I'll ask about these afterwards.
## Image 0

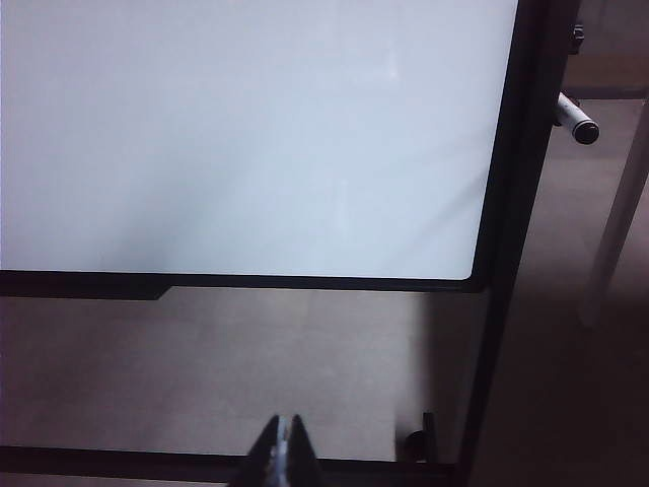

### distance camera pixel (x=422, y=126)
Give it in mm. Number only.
373

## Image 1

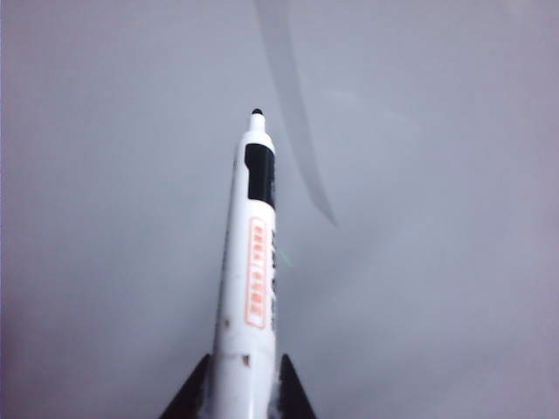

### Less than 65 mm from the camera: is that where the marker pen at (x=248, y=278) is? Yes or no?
no

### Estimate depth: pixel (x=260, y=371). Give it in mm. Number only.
81

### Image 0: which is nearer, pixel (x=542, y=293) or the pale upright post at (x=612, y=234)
pale upright post at (x=612, y=234)

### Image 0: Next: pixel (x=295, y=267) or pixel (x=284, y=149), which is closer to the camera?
pixel (x=284, y=149)

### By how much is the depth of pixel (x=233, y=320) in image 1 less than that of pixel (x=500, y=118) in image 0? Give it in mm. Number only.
276

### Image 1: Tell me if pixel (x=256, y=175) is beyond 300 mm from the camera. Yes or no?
no

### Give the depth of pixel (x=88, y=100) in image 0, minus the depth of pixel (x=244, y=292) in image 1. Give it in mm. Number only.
292

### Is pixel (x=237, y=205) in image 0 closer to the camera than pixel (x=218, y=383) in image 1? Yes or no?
no

